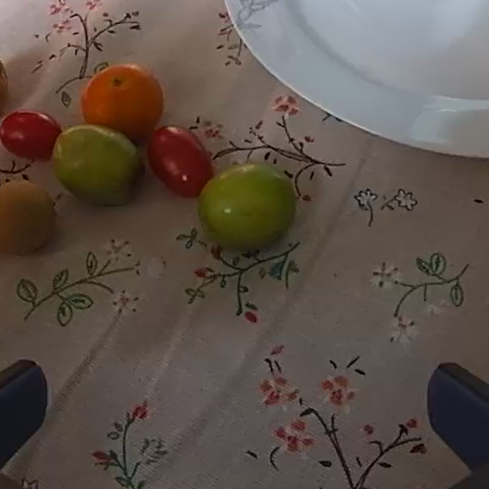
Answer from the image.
will need to grip the green fruit at (x=246, y=208), how wide is it
32 mm

Estimate how far the green fruit at (x=246, y=208) lies from the white plate at (x=428, y=17) in the physical scene.
150 mm

Tell me how far into the scene the green fruit at (x=246, y=208) sits, measured from the camera.
192 mm

